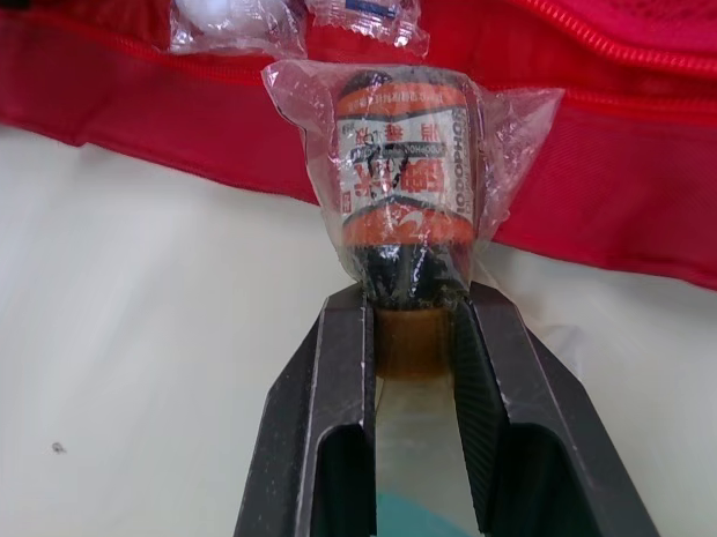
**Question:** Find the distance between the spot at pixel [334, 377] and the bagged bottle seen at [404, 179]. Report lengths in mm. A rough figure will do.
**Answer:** 38

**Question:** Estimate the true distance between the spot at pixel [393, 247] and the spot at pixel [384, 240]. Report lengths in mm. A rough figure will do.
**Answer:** 2

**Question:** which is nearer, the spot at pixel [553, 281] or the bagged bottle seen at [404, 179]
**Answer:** bagged bottle seen at [404, 179]

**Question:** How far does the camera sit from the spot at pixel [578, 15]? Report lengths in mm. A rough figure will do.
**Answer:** 96

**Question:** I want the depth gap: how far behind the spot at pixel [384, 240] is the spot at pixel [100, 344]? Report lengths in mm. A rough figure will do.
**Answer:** 45

